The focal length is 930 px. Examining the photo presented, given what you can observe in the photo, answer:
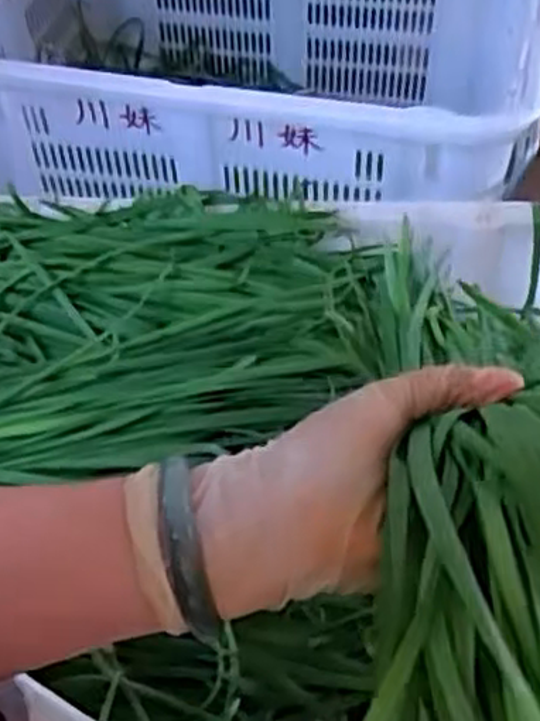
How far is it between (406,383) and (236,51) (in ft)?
3.711

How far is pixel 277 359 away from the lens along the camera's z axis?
715mm

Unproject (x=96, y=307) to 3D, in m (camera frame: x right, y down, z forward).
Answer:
(-0.138, -0.042, 0.736)

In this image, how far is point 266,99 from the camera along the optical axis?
894mm

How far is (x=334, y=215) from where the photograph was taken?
771mm

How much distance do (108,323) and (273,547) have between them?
43.4 centimetres

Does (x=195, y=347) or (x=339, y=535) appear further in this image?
(x=195, y=347)

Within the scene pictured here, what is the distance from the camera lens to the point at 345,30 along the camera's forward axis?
4.331ft

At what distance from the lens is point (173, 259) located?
758 millimetres

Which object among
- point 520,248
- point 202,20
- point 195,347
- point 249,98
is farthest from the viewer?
point 202,20

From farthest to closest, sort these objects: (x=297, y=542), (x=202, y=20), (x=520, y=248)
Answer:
(x=202, y=20) → (x=520, y=248) → (x=297, y=542)

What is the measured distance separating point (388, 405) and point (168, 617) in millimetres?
112

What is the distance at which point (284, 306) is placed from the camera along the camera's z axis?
0.737 m

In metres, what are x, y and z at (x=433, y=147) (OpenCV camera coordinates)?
(0.153, -0.201, 0.886)

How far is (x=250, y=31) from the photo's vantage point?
4.431 feet

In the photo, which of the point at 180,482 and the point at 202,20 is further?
the point at 202,20

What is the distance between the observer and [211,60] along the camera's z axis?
4.620ft

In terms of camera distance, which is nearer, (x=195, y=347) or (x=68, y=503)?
(x=68, y=503)

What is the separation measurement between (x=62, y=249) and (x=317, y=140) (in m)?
0.305

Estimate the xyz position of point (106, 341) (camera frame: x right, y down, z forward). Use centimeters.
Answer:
(-12.4, -1.4, 70.0)

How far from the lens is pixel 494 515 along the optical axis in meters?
0.302

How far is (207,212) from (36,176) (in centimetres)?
38.0

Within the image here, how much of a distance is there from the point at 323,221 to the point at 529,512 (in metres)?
0.502
